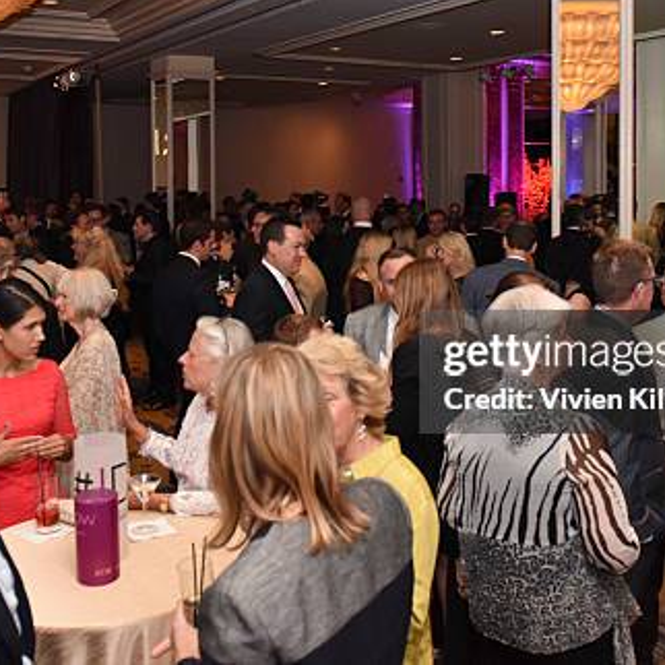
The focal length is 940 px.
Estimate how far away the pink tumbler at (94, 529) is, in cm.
227.5
